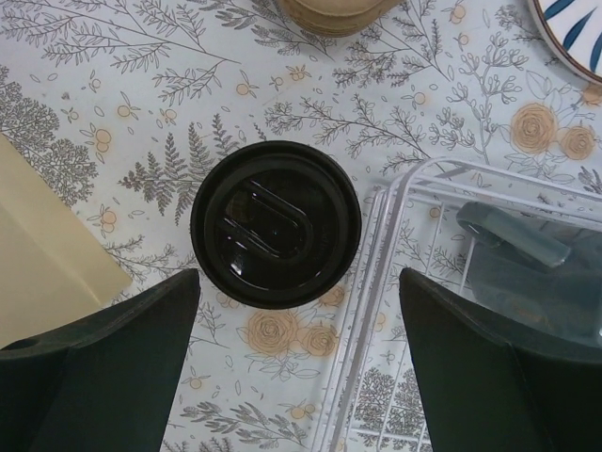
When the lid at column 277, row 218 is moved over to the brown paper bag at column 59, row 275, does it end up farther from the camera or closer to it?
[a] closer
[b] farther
[b] farther
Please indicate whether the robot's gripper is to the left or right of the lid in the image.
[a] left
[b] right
[b] right
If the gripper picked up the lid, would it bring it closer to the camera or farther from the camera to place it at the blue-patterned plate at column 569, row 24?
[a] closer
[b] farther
[b] farther
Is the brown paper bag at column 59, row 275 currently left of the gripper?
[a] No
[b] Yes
[b] Yes
